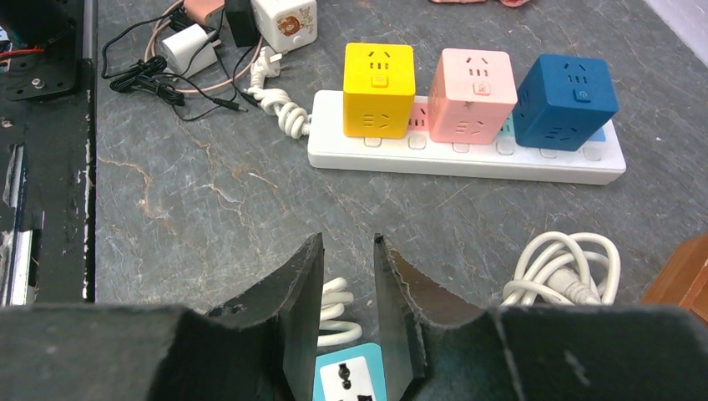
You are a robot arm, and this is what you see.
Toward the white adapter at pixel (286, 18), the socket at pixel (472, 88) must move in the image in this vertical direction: up.
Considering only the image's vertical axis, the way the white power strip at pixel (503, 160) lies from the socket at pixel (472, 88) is down.
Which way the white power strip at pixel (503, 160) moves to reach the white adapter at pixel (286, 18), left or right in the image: left.
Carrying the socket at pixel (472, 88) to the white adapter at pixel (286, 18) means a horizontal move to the left in the frame.
